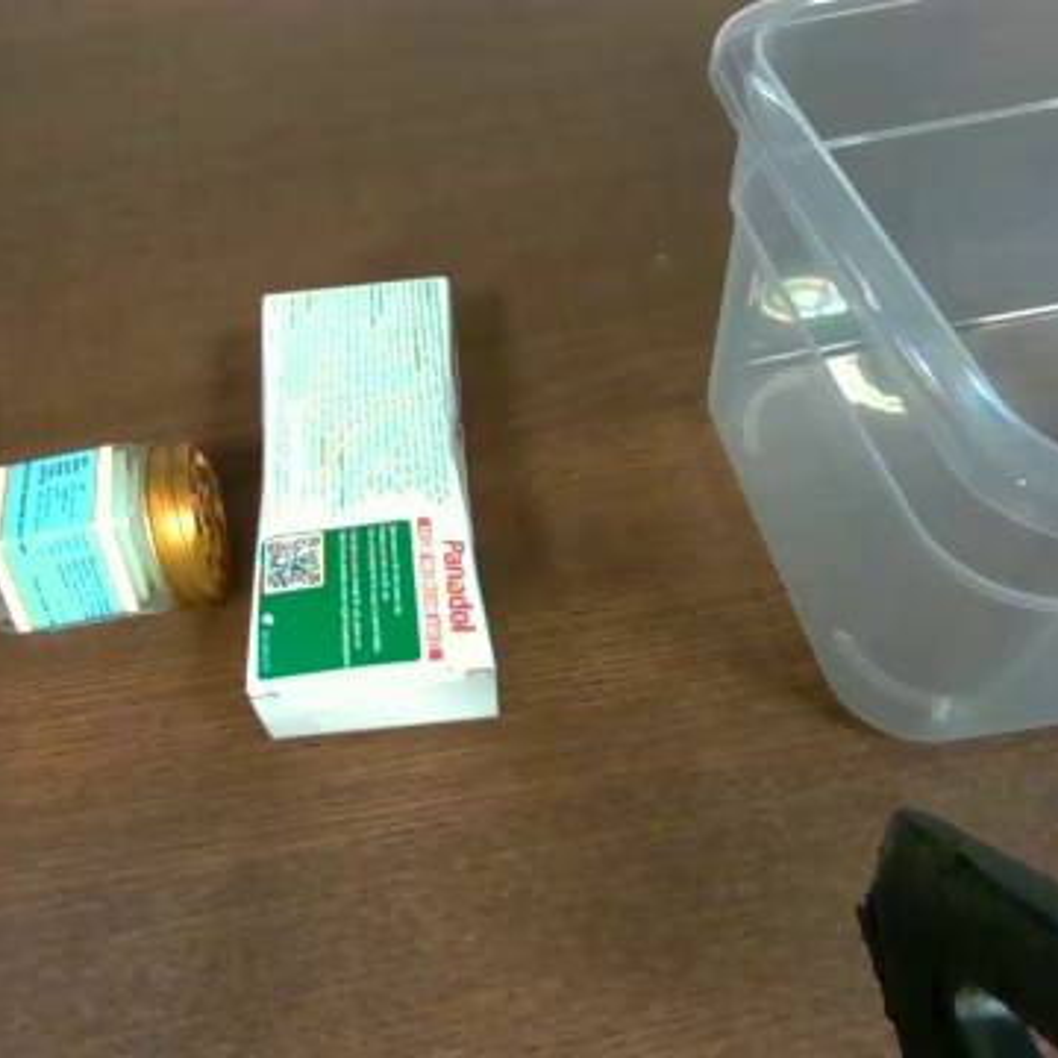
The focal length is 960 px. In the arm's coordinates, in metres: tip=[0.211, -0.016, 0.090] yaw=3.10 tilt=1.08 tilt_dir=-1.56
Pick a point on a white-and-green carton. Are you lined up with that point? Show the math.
White-and-green carton: at (371, 645)
Going straight down, the gripper lands at: (463, 1030)
Gap right in the image ≈ -0.017 m
Gap up in the image ≈ 0.068 m
Image right, in the arm's axes = (cos(yaw), sin(yaw)) = (cos(3.10), sin(3.10)) = (-0.999, 0.042)
Image up, in the arm's axes = (-sin(yaw), cos(yaw)) = (-0.042, -0.999)
Move = gap right · image right + gap up · image up = -0.017 · (-0.999, 0.042) + 0.068 · (-0.042, -0.999) = (0.014, -0.069) m
Goal = tip + move = (0.211, -0.016) + (0.014, -0.069) = (0.225, -0.085) m
Length of the move = √(0.014² + (-0.069)²) = 0.070 m
Lined up (within 0.02 m)? 0.070 ≥ 0.02, so no
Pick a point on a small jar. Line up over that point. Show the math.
Small jar: at (98, 518)
Going straight down, the gripper lands at: (463, 1030)
Gap right in the image ≈ -0.078 m
Gap up in the image ≈ 0.097 m
Image right, in the arm's axes = (cos(yaw), sin(yaw)) = (cos(3.10), sin(3.10)) = (-0.999, 0.042)
Image up, in the arm's axes = (-sin(yaw), cos(yaw)) = (-0.042, -0.999)
Move = gap right · image right + gap up · image up = -0.078 · (-0.999, 0.042) + 0.097 · (-0.042, -0.999) = (0.074, -0.100) m
Goal = tip + move = (0.211, -0.016) + (0.074, -0.100) = (0.285, -0.116) m
Length of the move = √(0.074² + (-0.100)²) = 0.124 m
Lined up before moving (within 0.02 m)? 0.124 ≥ 0.02, so no
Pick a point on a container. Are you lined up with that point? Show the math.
Container: at (1033, 386)
Going straight down, the gripper lands at: (463, 1030)
Gap right in the image ≈ 0.155 m
Gap up in the image ≈ 0.153 m
Image right, in the arm's axes = (cos(yaw), sin(yaw)) = (cos(3.10), sin(3.10)) = (-0.999, 0.042)
Image up, in the arm's axes = (-sin(yaw), cos(yaw)) = (-0.042, -0.999)
Move = gap right · image right + gap up · image up = 0.155 · (-0.999, 0.042) + 0.153 · (-0.042, -0.999) = (-0.161, -0.146) m
Goal = tip + move = (0.211, -0.016) + (-0.161, -0.146) = (0.050, -0.162) m
Length of the move = √((-0.161)² + (-0.146)²) = 0.217 m
Lined up (within 0.02 m)? 0.217 ≥ 0.02, so no
